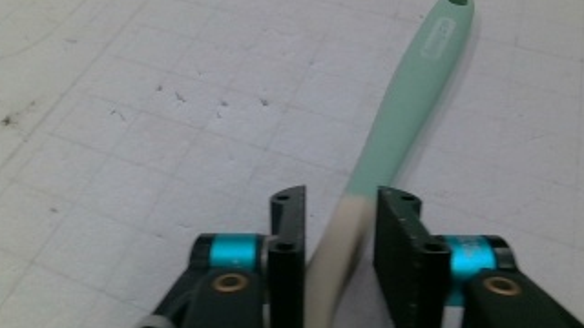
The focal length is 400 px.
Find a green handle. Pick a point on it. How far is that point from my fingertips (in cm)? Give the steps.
Where the fingertips would meet: at (339, 224), depth ≈ 11.2 cm
Green handle: at (427, 64), depth ≈ 13.5 cm
Forward = object depth − fingertip depth = 13.5 − 11.2 = 2.3 cm
Right of the fingertips ≈ 3.3 cm
Down from the fingertips ≈ -5.3 cm
Straight-line distance = √(forward² + right² + down²) = √(2.3² + 3.3² + (-5.3)²) = 6.7 cm
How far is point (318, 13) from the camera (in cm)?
16.2
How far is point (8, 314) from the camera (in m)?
0.105
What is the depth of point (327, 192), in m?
0.114
